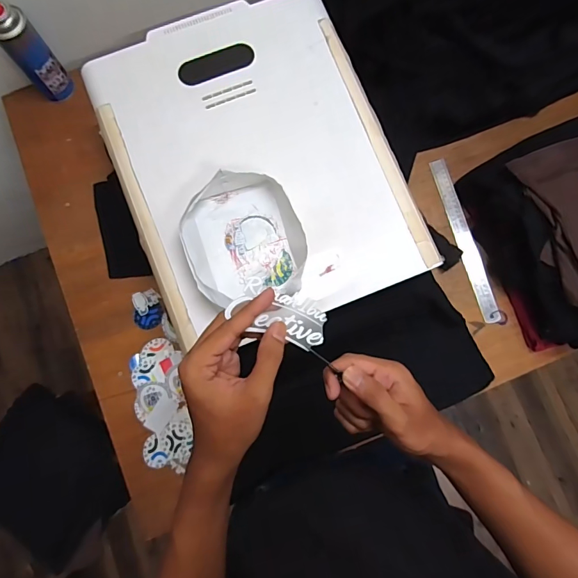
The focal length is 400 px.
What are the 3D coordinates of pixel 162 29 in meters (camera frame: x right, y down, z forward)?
(-0.205, -0.419, 0.636)

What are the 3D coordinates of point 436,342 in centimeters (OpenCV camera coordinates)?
(25.2, 9.2, 68.2)

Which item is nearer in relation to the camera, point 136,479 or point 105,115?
point 105,115

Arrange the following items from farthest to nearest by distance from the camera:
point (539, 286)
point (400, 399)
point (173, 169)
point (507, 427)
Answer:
point (507, 427), point (539, 286), point (173, 169), point (400, 399)

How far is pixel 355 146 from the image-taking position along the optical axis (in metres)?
0.604

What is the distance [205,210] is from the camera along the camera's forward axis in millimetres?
577

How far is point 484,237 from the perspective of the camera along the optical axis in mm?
752

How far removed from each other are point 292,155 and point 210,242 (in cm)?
18.3

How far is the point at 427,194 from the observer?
0.784 metres

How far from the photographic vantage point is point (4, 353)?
149.4cm

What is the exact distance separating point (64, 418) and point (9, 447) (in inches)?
5.75

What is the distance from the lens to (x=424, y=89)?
27.18 inches

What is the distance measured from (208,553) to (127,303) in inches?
19.45

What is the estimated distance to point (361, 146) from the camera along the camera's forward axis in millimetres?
604

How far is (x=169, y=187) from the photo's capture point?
0.590m

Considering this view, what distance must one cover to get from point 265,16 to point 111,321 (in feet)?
1.884

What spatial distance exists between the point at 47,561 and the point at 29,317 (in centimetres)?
97.6

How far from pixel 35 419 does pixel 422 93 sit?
106.0 cm

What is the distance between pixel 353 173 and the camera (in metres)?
0.599

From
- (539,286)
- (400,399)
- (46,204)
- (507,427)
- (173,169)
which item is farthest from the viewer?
(507,427)

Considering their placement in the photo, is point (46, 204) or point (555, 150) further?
point (46, 204)

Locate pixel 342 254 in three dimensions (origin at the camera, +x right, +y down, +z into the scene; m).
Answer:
(0.077, -0.050, 0.580)

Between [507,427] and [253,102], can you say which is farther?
[507,427]
